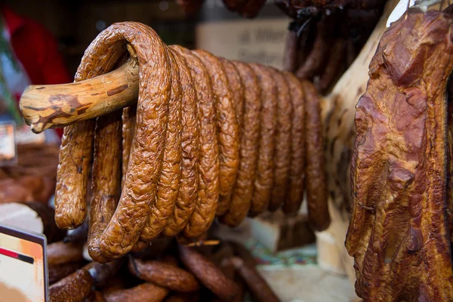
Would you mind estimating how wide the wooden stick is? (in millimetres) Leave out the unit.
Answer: 43
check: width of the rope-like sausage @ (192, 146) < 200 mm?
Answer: nope
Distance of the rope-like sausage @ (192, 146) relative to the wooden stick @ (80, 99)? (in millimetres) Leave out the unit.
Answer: 154
